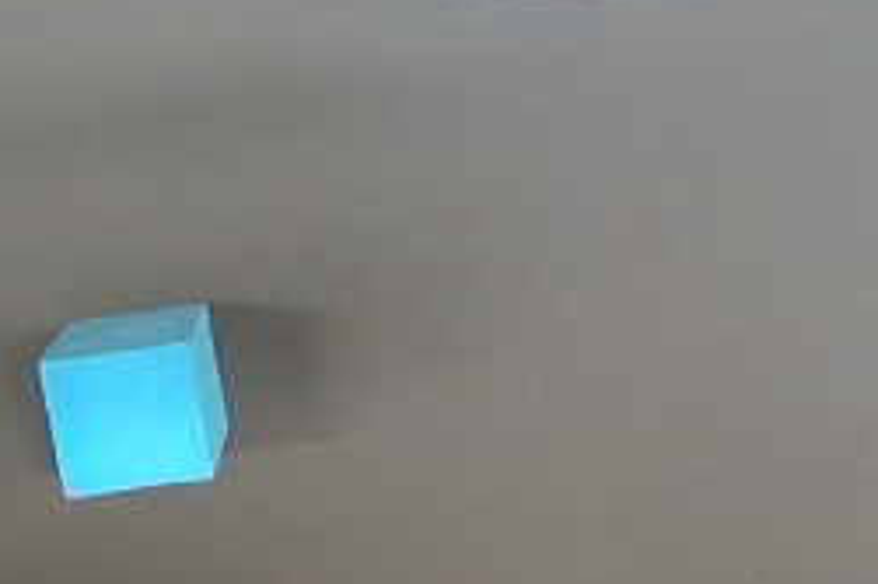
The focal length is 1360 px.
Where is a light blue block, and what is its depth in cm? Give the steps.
Location: (134, 396)
Endpoints: (47, 414), (220, 390)
Span in the image = sqrt((220 - 47)^2 + (414 - 390)^2) = 175 px
Actual span ≈ 6.8 cm
Distance from the camera = focal length * actual span / span in the image = 1360 * 6.8 / 175 = 52.8 cm
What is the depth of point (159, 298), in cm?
59.0
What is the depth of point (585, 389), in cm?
59.4
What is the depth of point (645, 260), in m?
0.585
